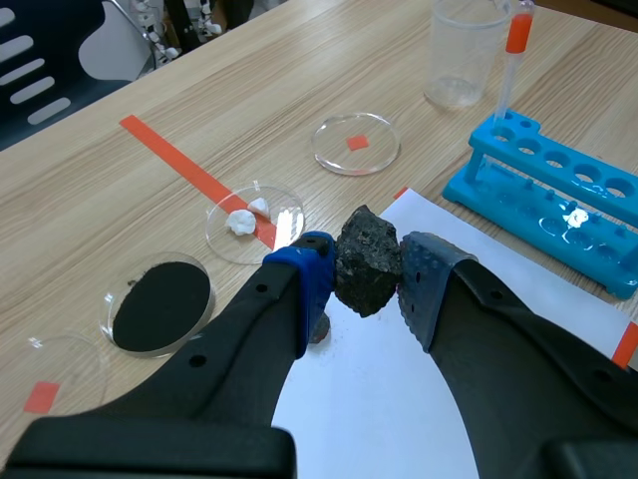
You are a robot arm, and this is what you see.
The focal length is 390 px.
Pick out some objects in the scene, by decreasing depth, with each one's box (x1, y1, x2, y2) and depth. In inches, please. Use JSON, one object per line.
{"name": "black plastic chair", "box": [0, 0, 130, 151], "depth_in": 34.7}
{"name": "clear petri dish", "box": [312, 113, 401, 176], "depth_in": 16.2}
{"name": "red tape strip", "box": [346, 135, 369, 152], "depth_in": 16.2}
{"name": "red tape strip", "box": [120, 116, 276, 249], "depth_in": 15.2}
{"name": "clear plastic cup", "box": [425, 0, 510, 108], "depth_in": 14.6}
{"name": "clear petri dish", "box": [205, 181, 305, 264], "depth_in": 14.0}
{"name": "white stone", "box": [247, 198, 270, 220], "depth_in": 14.0}
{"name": "white stone", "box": [225, 210, 256, 236], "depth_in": 13.5}
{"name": "blue test tube rack", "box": [444, 111, 638, 299], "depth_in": 13.3}
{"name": "clear petri dish", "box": [100, 252, 216, 357], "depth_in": 12.3}
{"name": "black powder", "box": [113, 262, 210, 352], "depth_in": 12.2}
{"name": "clear petri dish", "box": [0, 333, 108, 462], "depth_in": 11.3}
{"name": "red tape strip", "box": [24, 381, 60, 414], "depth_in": 10.9}
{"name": "white paper sheet", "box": [273, 191, 629, 479], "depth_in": 10.4}

